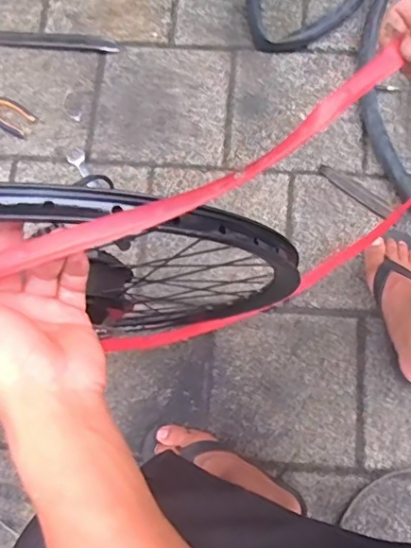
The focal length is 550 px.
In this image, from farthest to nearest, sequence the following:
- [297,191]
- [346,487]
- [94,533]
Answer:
[297,191], [346,487], [94,533]

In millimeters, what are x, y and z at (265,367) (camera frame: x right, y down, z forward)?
(98, 152, 885)

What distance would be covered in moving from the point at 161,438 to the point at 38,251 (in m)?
0.53

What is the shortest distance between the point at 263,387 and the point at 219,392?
0.07 metres

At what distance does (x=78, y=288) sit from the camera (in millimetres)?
428

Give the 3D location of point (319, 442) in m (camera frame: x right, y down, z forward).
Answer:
(0.182, 0.267, 0.851)

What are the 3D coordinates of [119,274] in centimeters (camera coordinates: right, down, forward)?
(-10.0, 0.1, 65.2)

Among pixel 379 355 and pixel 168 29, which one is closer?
pixel 379 355

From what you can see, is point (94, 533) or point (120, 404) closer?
point (94, 533)

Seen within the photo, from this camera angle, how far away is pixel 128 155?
0.99 meters

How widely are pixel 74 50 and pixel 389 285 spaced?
28.30 inches

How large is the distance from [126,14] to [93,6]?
6.7 centimetres

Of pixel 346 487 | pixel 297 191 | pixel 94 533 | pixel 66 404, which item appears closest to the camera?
pixel 94 533

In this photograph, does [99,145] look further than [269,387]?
Yes

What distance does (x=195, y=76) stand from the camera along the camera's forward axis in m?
1.02

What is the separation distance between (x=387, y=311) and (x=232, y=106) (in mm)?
461

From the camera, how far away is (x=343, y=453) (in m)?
0.84

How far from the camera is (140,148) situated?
3.260ft

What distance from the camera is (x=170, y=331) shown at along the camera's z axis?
31.34 inches

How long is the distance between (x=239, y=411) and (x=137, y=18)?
0.74m

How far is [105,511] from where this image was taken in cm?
31.7

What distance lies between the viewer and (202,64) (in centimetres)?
102.3

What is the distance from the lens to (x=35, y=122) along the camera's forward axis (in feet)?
3.35
